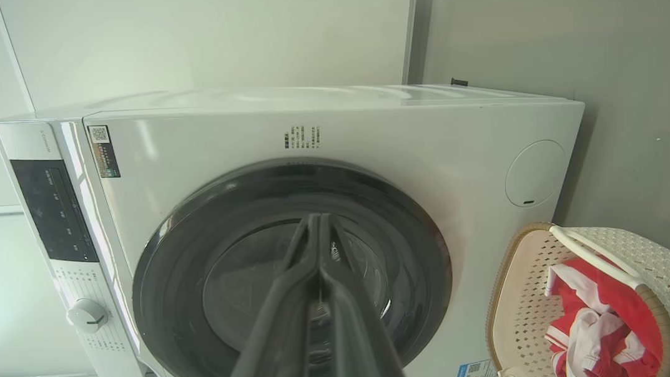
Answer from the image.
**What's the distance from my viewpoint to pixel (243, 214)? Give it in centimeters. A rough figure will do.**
44 cm

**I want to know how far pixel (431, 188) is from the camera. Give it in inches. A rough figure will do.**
19 in

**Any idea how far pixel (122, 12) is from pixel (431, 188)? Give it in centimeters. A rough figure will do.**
96 cm

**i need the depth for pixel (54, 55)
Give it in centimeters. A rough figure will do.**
86 cm

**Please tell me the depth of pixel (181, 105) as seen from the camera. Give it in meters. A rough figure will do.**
0.46 m

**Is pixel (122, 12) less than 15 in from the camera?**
no

